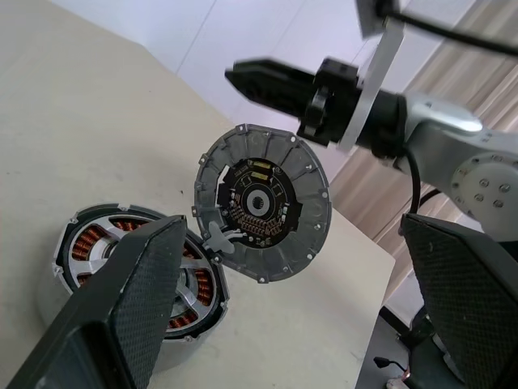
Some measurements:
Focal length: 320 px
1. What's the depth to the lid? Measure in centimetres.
17
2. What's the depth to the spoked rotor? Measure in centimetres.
17
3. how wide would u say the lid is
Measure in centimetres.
8
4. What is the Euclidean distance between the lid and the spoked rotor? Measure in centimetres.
9
